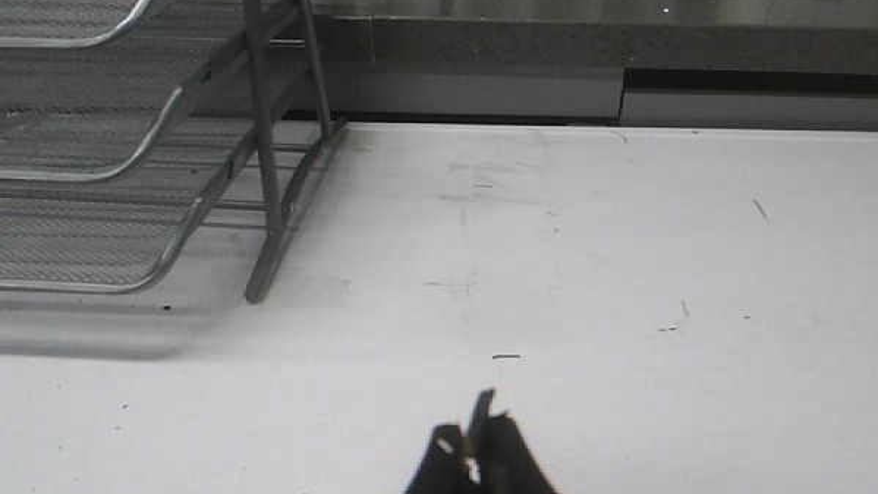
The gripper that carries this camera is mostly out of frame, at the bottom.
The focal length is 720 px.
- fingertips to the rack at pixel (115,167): 0.29 m.
